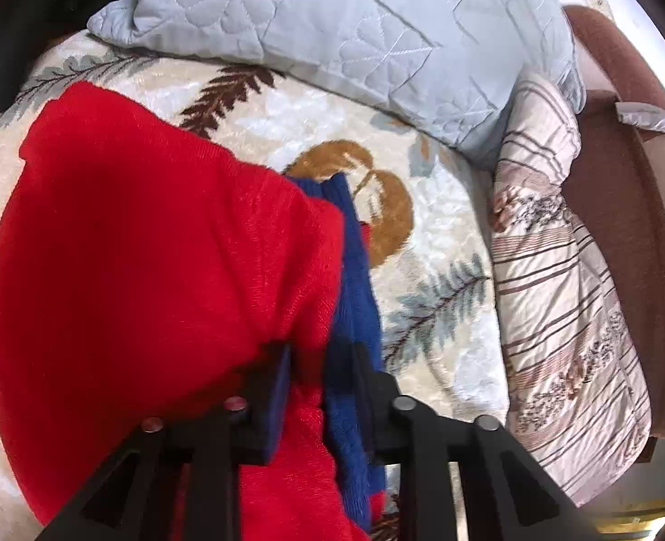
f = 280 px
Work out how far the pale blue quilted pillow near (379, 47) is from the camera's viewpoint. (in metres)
0.179
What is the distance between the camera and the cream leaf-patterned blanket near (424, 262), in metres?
0.242
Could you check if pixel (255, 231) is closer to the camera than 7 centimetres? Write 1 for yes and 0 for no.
0
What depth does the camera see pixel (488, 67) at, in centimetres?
21.6
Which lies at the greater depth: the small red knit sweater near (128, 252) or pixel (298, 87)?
pixel (298, 87)
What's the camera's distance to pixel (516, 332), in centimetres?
28.4
